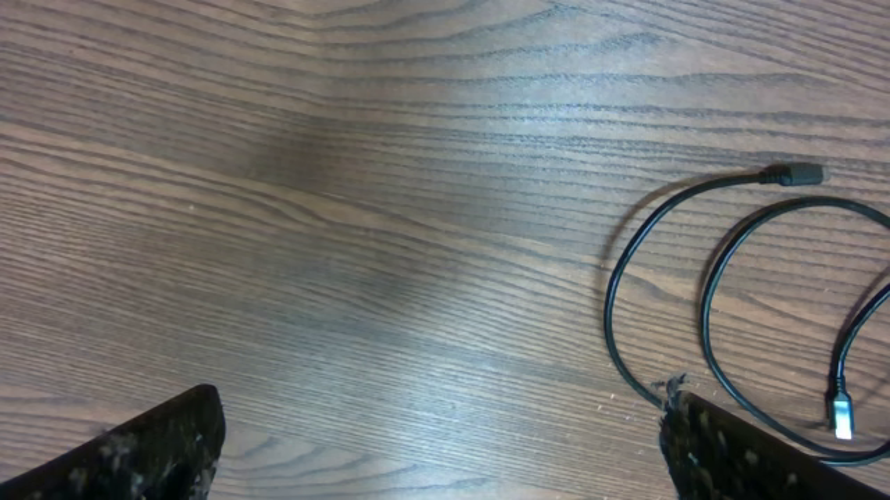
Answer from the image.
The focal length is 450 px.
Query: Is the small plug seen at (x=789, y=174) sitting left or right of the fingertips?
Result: Relative to the gripper, the small plug seen at (x=789, y=174) is on the right.
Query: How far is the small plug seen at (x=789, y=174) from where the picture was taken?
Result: In camera coordinates, the small plug seen at (x=789, y=174) has a depth of 24.5 cm.
